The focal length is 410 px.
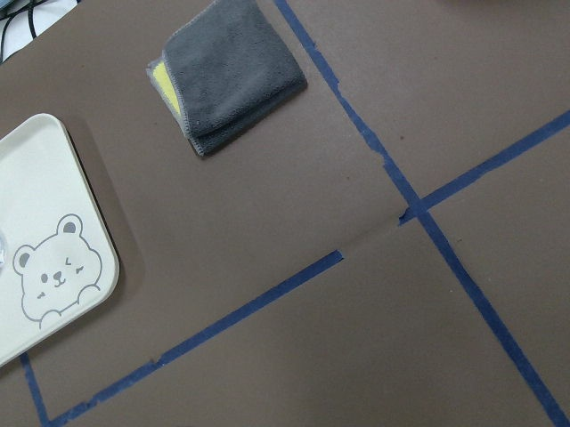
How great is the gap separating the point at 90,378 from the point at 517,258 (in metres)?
0.381

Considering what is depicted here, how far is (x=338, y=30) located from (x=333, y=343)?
275 mm

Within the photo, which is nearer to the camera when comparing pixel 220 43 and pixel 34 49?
pixel 220 43

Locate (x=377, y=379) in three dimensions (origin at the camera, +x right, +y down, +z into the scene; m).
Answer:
(0.070, 0.128, 0.315)

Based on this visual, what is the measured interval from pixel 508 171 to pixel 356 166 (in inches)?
4.54

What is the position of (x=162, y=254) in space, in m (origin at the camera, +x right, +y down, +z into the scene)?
(-0.115, 0.040, 0.385)

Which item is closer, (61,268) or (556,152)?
(556,152)

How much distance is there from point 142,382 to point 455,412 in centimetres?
26.0

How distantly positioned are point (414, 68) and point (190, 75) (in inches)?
8.11

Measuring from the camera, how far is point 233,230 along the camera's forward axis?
36.9 cm

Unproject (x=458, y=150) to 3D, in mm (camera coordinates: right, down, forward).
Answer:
(137, -49, 328)

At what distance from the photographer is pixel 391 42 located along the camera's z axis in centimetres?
35.9

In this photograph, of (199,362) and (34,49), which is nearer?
(199,362)

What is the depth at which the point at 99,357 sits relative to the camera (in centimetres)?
38.4

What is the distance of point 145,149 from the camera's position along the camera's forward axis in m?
0.411

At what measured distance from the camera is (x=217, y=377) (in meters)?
0.349

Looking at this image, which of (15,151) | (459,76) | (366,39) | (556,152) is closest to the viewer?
(556,152)

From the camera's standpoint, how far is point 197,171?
1.280ft

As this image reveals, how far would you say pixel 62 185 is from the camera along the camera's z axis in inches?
16.92

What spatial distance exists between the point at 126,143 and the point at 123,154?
0.011 m

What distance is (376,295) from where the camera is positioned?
0.326m

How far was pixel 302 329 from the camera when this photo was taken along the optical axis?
1.106 feet

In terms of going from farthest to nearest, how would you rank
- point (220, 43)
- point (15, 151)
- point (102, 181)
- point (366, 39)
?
point (15, 151) > point (102, 181) > point (220, 43) > point (366, 39)
